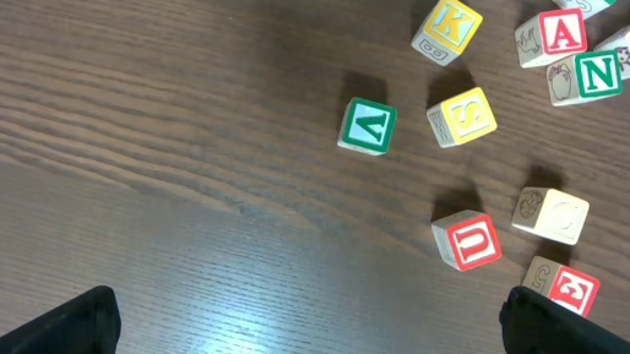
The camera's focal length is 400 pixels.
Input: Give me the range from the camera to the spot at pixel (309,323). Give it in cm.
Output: about 28.5 centimetres
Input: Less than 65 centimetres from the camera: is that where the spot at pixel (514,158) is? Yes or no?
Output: yes
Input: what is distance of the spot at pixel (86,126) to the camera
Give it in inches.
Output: about 11.0 inches
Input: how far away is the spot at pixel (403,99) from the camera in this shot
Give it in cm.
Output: about 28.9 centimetres
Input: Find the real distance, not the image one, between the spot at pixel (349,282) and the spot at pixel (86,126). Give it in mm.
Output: about 219 millimetres
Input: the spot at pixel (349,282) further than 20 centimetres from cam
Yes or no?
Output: yes
